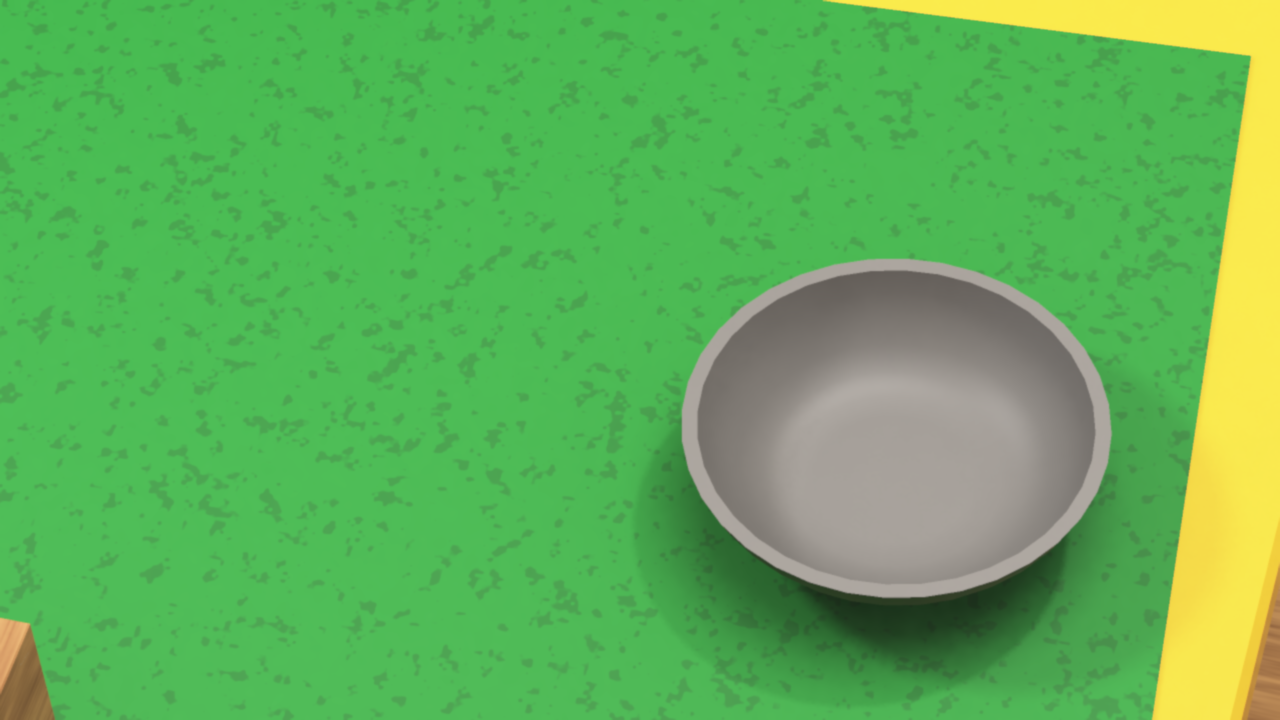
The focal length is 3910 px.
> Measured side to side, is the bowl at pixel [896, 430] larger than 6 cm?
yep
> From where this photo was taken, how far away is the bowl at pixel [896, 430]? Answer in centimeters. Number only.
76.6
